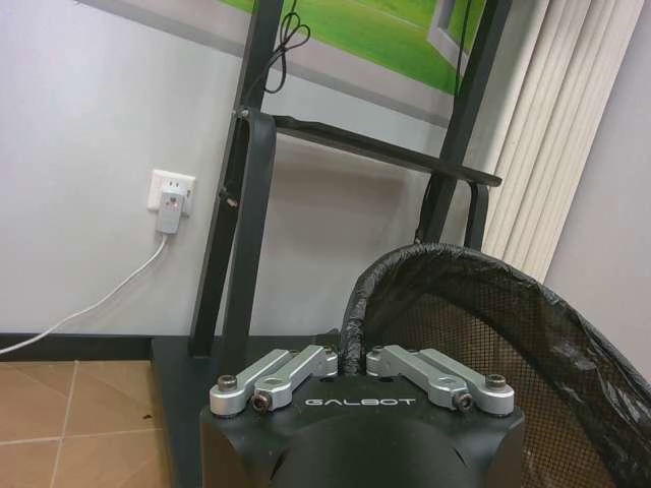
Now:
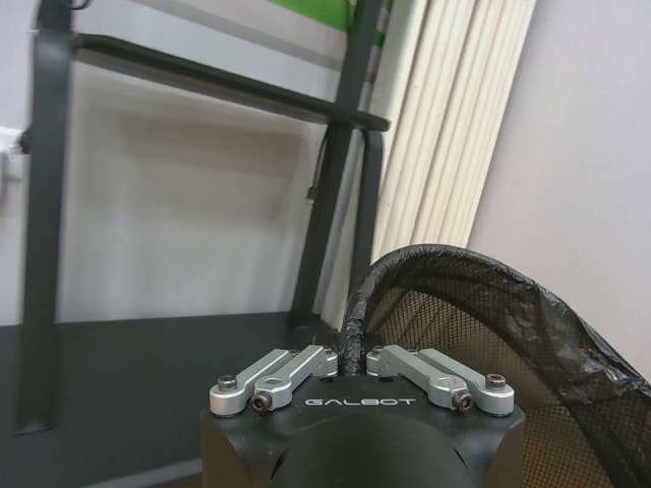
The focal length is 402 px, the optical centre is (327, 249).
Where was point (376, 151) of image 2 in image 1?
[483, 201]
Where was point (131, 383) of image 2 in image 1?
hidden
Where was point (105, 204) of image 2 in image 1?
hidden
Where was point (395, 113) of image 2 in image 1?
[493, 164]
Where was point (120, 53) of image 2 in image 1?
[318, 132]
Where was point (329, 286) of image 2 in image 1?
hidden
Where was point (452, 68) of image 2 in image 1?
[543, 126]
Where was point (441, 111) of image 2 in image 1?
[532, 162]
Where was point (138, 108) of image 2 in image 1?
[281, 158]
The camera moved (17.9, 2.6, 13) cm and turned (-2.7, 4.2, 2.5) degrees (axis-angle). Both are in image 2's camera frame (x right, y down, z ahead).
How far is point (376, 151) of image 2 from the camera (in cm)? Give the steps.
Same point in image 1: (483, 201)
Lens distortion: small
With the camera's turn undone = (483, 201) rotated by (2.7, -4.2, -2.5) degrees = (448, 177)
Shift in x = 448 − 376 = 72 px
Pixels from centre = 448 − 327 = 121 px
Depth = (focal length × move right − pixels from centre × move ahead) / shift = (402 × 17.9 − 121 × 13) / 72 = (7195.8 − 1573) / 72 = 5622.8 / 72 = 78.1 cm
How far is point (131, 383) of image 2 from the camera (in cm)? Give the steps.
Same point in image 1: hidden, so can't triangulate
Estimated depth ≈ 64.8 cm
